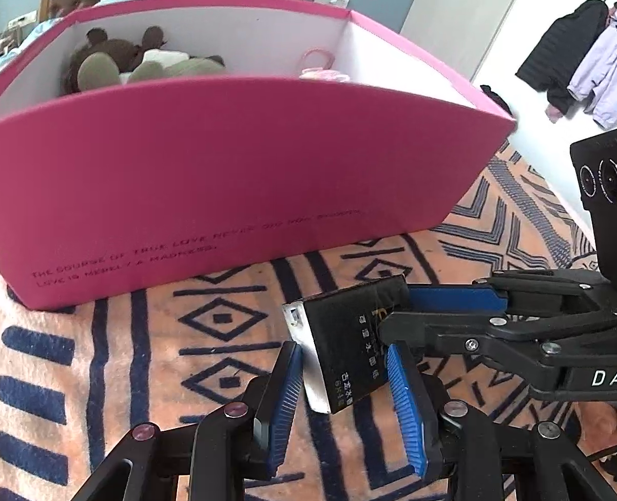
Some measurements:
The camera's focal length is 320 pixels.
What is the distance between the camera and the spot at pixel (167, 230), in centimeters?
Close to 12.7 cm.
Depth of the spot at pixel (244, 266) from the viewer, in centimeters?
Close to 17.3 cm.
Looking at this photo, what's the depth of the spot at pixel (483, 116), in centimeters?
The spot at pixel (483, 116) sits about 14.4 cm away.
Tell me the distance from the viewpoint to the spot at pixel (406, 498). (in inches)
Looks like 4.2 in.
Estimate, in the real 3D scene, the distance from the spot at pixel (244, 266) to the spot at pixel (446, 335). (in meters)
It's about 0.112 m.
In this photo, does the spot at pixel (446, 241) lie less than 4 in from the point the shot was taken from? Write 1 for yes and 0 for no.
0
